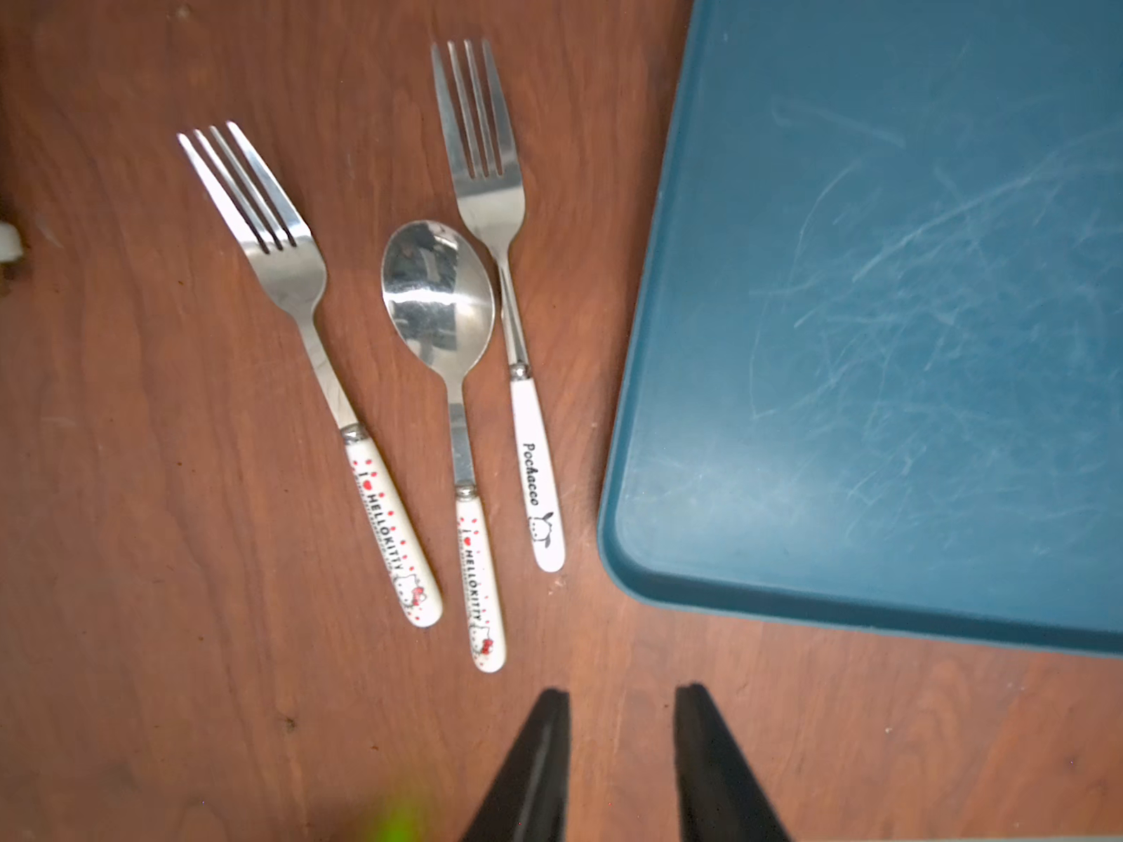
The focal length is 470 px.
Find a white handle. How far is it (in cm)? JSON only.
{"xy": [531, 440], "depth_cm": 18.6}
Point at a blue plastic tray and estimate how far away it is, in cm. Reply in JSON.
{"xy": [966, 405], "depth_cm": 20.1}
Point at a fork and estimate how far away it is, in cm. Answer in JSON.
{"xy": [269, 229], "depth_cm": 15.8}
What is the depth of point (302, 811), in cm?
23.9
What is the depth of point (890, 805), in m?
0.287
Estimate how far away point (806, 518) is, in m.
0.211
